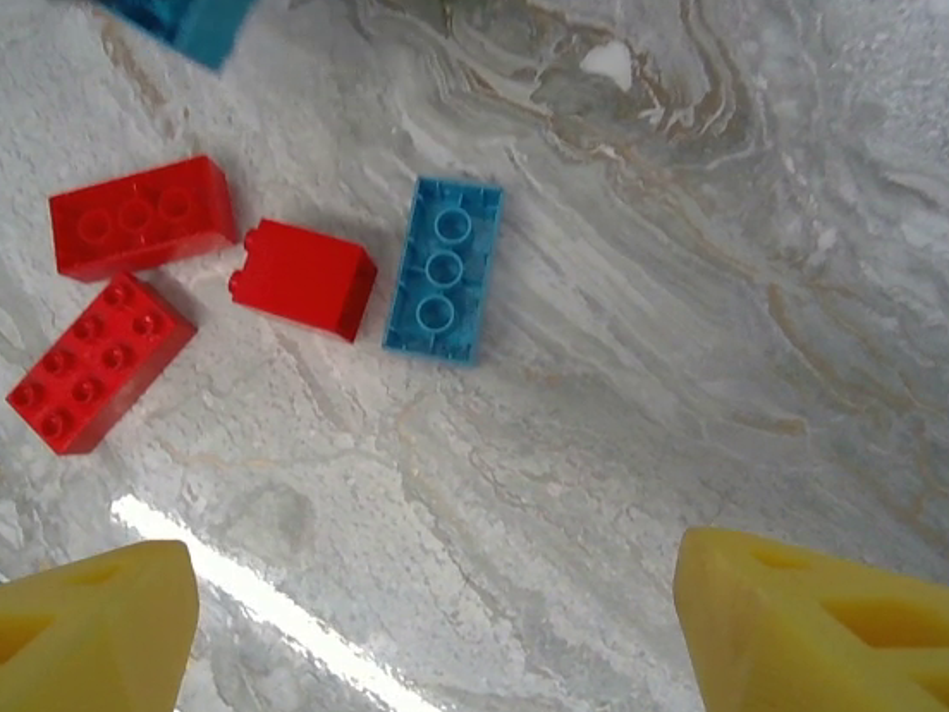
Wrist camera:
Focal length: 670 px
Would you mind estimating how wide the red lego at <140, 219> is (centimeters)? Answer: ~3.5 centimeters.
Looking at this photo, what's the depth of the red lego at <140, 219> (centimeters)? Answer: ~25.0 centimeters.
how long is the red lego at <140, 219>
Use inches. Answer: ~2.7 inches.
